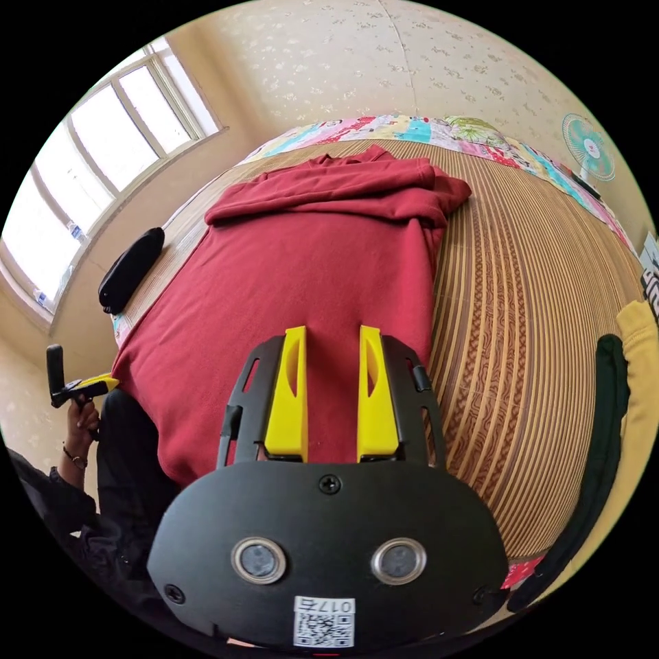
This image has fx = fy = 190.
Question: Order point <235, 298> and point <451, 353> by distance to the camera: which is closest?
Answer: point <451, 353>

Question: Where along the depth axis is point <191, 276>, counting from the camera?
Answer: 313 mm

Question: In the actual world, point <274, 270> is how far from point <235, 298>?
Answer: 70 mm

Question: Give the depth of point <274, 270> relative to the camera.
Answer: 257 mm

